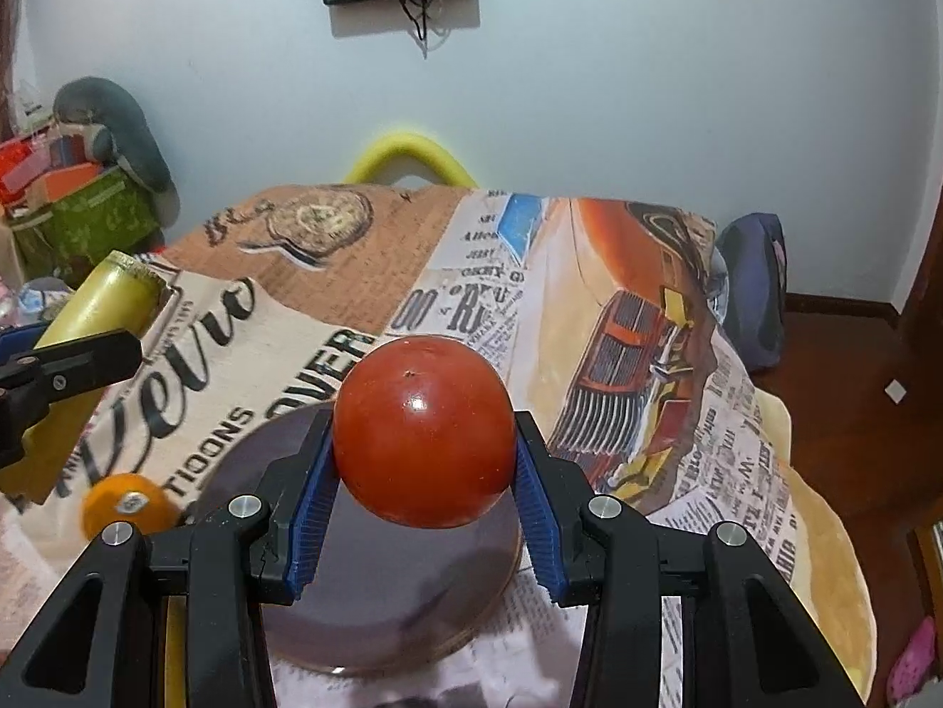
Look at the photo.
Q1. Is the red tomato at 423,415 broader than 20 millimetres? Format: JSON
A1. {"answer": true}

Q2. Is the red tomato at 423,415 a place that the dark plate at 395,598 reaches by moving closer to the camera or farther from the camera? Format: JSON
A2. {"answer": "closer"}

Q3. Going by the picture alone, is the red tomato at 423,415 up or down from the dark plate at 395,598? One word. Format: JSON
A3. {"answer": "up"}

